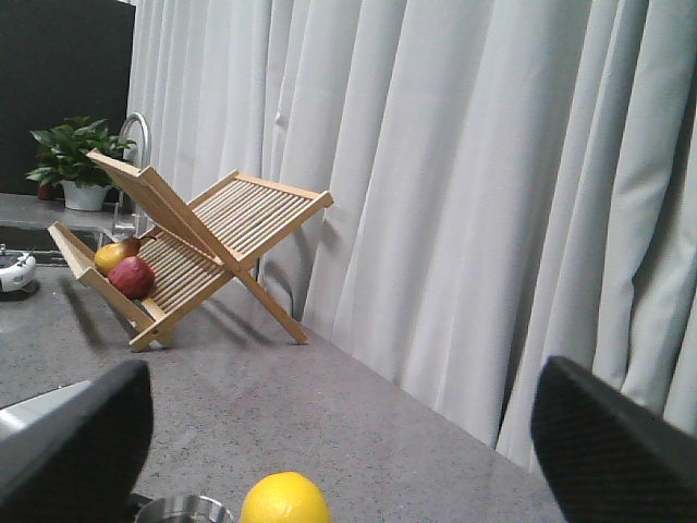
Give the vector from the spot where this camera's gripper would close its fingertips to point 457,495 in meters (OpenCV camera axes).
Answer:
(0.110, 0.226, 0.447)

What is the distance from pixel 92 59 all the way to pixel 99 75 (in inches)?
2.48

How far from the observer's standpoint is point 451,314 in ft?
2.523

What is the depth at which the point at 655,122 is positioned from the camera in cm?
52.8

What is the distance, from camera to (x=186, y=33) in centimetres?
162.2

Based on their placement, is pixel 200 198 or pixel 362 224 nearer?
pixel 362 224

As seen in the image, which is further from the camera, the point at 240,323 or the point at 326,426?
the point at 240,323

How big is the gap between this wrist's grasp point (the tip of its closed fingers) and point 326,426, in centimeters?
57.8

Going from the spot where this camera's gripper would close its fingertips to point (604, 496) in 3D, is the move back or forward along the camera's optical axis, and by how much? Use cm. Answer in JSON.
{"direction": "back", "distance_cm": 3.5}

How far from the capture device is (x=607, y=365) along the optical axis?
550 mm

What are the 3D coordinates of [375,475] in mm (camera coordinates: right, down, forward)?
(25, 241, 573)

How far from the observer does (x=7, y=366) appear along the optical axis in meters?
0.689

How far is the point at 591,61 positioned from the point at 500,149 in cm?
14.6

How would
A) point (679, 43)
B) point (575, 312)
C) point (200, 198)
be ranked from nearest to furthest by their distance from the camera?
1. point (679, 43)
2. point (575, 312)
3. point (200, 198)

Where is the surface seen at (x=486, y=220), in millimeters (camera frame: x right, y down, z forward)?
(176, -38, 700)

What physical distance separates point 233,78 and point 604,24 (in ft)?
3.185

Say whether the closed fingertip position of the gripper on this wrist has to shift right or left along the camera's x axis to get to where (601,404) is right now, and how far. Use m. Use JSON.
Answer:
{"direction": "right", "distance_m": 0.042}

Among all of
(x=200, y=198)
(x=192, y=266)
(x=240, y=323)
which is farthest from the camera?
(x=200, y=198)

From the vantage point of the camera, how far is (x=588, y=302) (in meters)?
0.590

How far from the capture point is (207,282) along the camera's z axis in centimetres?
84.0

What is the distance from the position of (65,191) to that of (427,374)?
169.2 centimetres

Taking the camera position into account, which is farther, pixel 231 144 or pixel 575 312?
pixel 231 144

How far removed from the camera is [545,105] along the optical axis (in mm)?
657

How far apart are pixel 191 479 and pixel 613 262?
471mm

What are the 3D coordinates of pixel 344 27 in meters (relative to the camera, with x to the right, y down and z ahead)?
(-0.014, -0.418, 1.011)

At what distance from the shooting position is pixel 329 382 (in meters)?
0.800

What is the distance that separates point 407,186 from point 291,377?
34.0 centimetres
